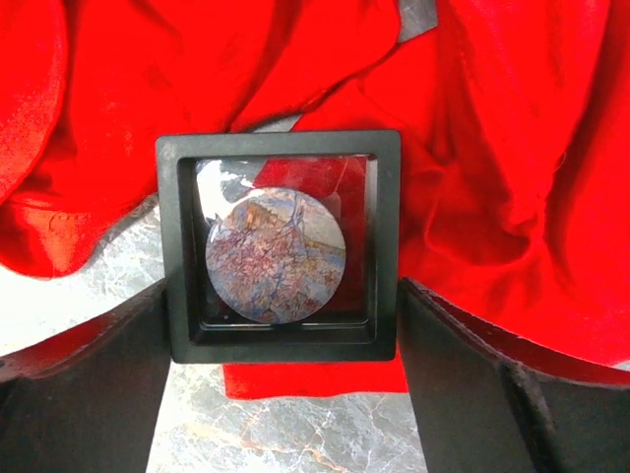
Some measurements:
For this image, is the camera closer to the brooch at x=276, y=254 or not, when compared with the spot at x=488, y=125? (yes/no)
no
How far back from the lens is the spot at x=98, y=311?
~15.2 centimeters
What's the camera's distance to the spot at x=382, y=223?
~12.4 centimeters
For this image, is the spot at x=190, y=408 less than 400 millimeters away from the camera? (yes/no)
yes
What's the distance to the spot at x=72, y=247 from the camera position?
~13.2 centimeters
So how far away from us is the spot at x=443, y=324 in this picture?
~10.3 centimeters
